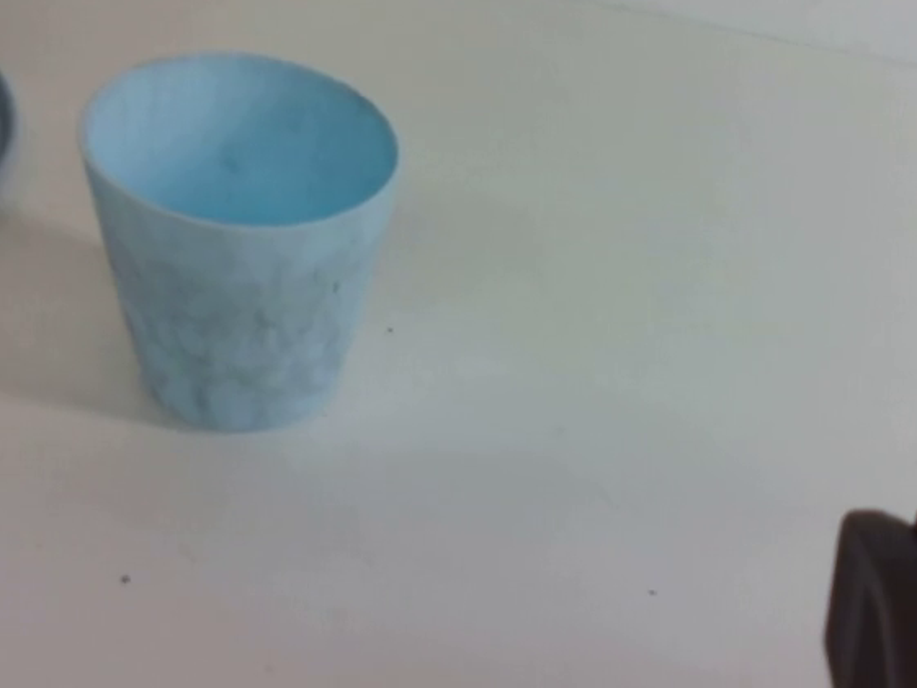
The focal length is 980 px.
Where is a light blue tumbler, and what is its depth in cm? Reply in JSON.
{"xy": [241, 239], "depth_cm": 22.1}
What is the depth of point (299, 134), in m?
0.28
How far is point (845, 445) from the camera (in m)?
0.33
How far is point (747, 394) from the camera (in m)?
0.34
